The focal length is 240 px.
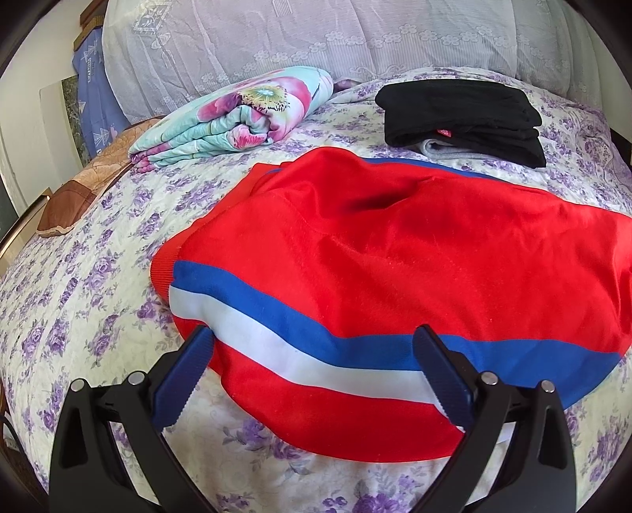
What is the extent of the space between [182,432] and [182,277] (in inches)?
3.52

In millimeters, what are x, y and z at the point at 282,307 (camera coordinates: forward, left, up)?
(122, 15, -24)

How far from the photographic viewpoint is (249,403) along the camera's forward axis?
93 millimetres

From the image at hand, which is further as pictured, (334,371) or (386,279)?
(386,279)

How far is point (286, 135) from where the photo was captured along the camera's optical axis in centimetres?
38.6

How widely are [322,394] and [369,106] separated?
1.986 ft

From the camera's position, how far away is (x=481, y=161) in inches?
10.17

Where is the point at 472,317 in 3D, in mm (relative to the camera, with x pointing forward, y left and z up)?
(121, -97, -35)

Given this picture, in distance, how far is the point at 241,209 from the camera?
15.2 centimetres

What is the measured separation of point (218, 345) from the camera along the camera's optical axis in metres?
0.105

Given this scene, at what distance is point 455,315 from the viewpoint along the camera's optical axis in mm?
124

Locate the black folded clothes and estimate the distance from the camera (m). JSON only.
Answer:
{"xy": [462, 111], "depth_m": 0.250}

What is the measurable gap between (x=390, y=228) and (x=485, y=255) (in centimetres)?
7.9

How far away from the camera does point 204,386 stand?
115mm

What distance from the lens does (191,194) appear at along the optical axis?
0.904 feet

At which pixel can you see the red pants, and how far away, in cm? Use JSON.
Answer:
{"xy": [395, 253], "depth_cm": 16.7}

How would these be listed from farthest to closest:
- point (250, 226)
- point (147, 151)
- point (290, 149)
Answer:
point (147, 151)
point (290, 149)
point (250, 226)

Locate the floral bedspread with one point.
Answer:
[79, 284]

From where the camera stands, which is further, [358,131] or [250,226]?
[358,131]

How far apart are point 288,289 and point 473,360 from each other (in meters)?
0.112
